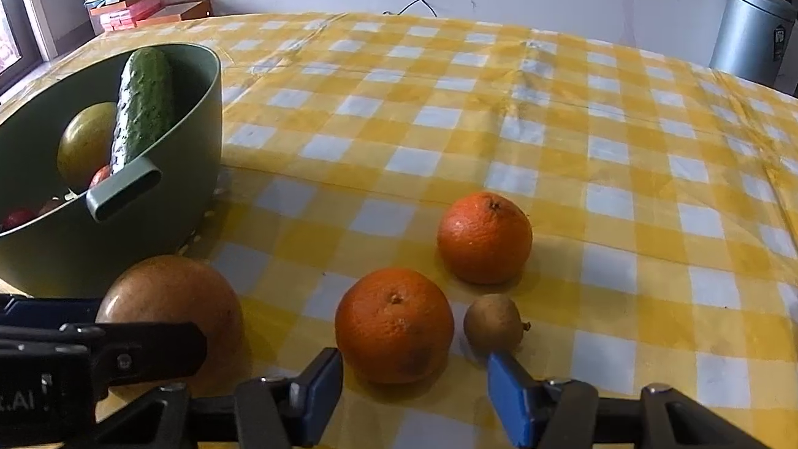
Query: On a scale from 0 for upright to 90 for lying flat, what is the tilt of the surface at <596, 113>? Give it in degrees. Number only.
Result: 90
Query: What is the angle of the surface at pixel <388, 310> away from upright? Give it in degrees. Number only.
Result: 80
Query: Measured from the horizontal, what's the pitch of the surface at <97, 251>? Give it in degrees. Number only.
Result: 75
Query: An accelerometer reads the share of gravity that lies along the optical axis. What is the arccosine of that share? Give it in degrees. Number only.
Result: 46
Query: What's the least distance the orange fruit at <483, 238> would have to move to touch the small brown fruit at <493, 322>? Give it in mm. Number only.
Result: 18
